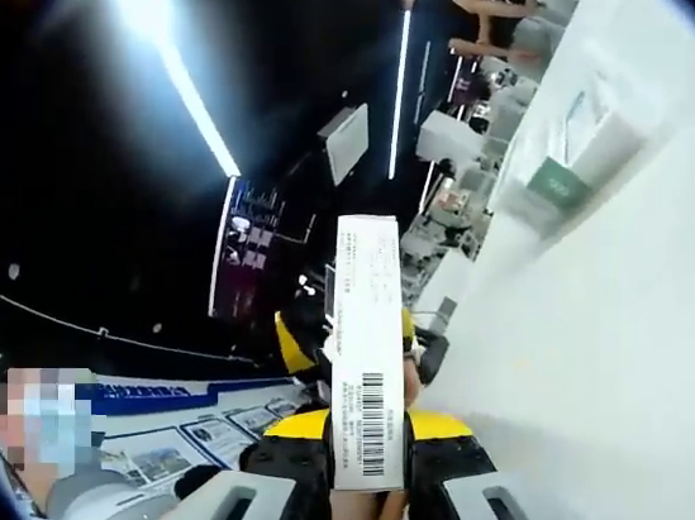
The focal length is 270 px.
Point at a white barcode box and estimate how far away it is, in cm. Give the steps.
Position in the image: (369, 361)
Opposite edges: (336, 352), (401, 352)
Span in pixels = 401 − 336 = 65 px
Real span ≈ 2.7 cm
Distance = focal length × real span / span in pixels = 270 × 2.7 / 65 = 11.2 cm
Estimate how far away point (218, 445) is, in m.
1.524
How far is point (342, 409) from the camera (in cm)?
10.0
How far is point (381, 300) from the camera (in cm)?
11.7
